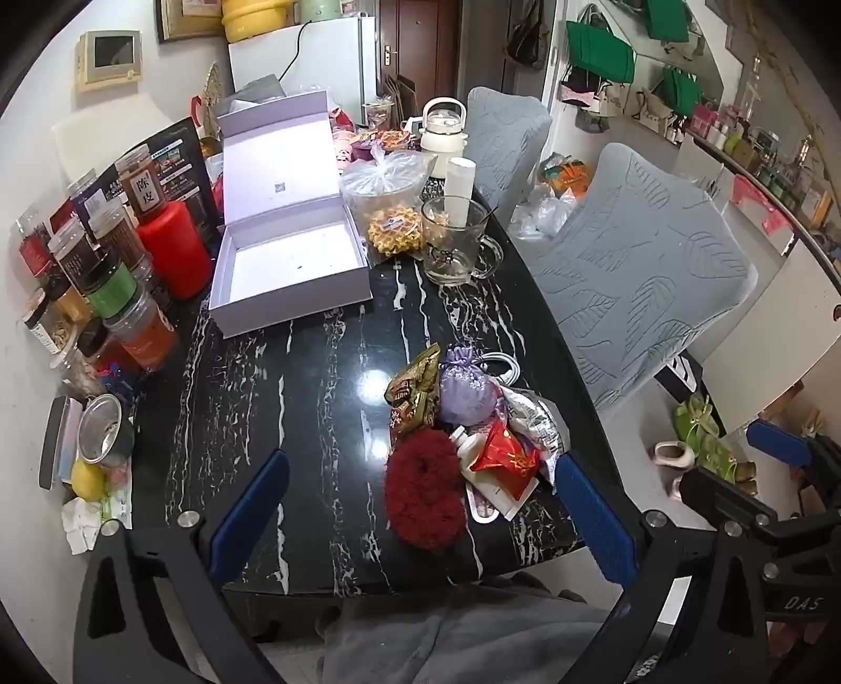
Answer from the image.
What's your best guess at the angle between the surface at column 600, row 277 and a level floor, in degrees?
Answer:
64
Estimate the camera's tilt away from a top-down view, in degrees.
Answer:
37
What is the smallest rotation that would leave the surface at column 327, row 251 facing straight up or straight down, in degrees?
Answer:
1
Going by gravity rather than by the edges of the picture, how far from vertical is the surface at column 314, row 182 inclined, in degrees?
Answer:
55
